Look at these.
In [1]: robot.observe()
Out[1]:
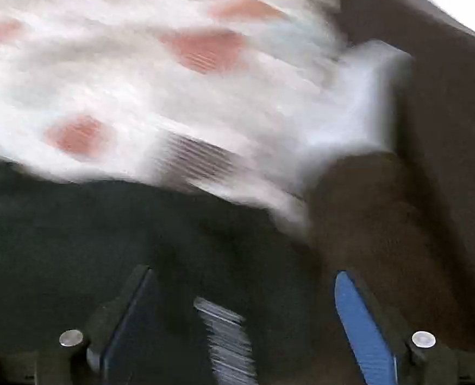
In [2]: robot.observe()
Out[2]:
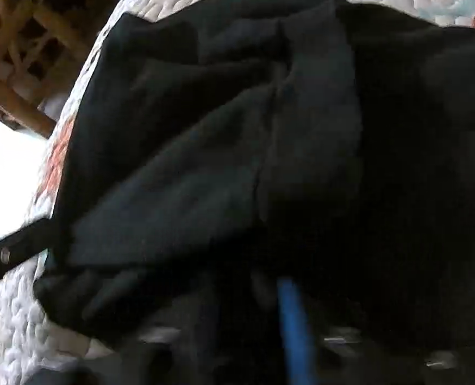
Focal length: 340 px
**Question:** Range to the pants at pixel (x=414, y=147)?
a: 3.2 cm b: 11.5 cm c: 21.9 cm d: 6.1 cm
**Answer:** b

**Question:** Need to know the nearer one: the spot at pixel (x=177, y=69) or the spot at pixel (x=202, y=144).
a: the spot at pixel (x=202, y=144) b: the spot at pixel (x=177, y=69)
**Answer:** a

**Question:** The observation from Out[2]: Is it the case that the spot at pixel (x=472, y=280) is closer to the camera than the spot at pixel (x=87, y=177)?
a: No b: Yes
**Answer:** b

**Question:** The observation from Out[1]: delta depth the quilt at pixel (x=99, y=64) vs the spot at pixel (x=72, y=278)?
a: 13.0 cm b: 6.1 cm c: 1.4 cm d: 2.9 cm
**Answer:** a

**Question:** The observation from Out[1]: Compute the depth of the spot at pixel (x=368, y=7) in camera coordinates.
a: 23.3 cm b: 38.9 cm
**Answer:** b

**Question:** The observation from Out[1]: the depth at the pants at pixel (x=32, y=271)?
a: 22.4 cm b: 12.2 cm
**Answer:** a

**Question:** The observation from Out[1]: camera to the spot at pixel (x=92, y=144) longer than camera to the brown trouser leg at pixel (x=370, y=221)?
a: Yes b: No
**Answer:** a

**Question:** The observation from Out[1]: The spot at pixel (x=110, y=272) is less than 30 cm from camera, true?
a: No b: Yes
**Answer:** b

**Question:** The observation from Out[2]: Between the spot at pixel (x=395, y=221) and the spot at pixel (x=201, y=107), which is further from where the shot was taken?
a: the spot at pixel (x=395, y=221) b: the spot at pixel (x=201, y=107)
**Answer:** b

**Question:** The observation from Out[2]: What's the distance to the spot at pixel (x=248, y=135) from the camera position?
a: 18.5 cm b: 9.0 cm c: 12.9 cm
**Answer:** c

